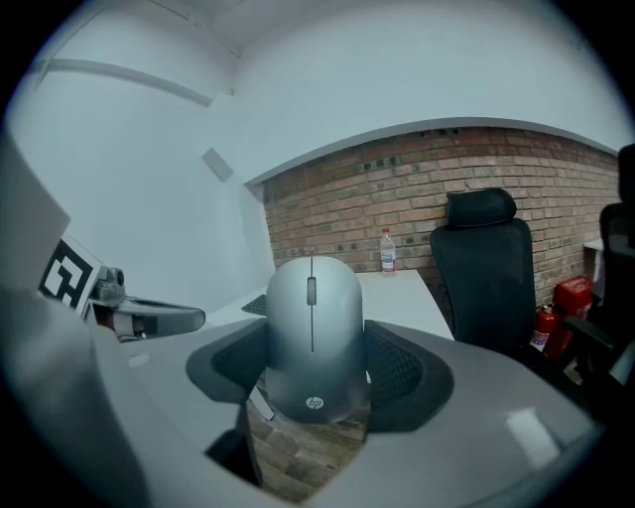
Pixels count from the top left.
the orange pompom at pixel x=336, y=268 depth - Not visible
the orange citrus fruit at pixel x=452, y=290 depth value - Not visible
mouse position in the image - x=312, y=333
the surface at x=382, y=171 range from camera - 68.1 centimetres
